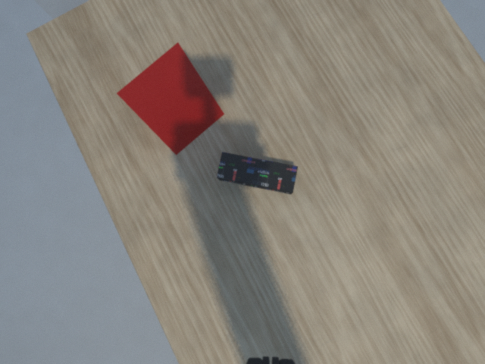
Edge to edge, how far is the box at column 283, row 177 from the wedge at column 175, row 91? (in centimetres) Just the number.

4.3

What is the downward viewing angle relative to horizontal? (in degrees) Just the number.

81

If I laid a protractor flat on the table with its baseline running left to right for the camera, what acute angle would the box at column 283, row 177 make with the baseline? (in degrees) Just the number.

12

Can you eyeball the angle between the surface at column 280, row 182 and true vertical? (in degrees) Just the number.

90

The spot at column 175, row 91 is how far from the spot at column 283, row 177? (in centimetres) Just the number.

15.6

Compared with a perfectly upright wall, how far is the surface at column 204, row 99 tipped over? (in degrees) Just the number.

30

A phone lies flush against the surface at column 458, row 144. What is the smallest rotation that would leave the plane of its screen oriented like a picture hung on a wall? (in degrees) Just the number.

90

